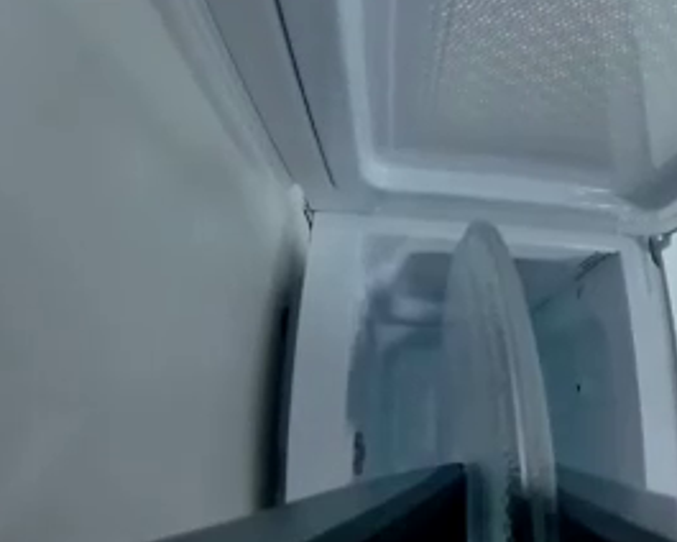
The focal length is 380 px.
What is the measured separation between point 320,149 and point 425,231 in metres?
0.085

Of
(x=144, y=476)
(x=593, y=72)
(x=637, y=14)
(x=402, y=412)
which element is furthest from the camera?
(x=402, y=412)

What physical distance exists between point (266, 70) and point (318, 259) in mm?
119

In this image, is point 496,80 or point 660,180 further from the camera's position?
point 660,180

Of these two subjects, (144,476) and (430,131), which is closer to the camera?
(144,476)

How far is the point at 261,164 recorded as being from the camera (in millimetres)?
197

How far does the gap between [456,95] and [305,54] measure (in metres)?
0.055

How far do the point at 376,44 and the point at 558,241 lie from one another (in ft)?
0.538

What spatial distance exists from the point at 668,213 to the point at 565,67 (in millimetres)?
124

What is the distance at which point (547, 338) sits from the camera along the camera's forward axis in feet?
1.094

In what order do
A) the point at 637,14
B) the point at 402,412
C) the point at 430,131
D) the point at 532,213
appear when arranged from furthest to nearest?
1. the point at 402,412
2. the point at 532,213
3. the point at 430,131
4. the point at 637,14

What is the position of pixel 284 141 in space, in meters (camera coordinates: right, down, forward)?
(-0.024, -0.053, 0.164)

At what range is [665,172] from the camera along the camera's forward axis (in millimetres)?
133

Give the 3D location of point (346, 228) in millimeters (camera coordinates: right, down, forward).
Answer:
(4, -24, 229)

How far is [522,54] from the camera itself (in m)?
0.104

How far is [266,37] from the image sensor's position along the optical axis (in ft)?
0.354

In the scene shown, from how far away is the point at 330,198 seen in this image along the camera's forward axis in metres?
0.210

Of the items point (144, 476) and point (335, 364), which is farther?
point (335, 364)

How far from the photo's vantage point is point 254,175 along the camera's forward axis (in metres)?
0.195

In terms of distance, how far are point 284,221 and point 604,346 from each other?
0.227 metres

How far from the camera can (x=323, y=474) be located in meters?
0.188

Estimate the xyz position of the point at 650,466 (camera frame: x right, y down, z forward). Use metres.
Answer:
(0.166, 0.114, 0.152)

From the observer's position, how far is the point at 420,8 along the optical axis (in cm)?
9.8
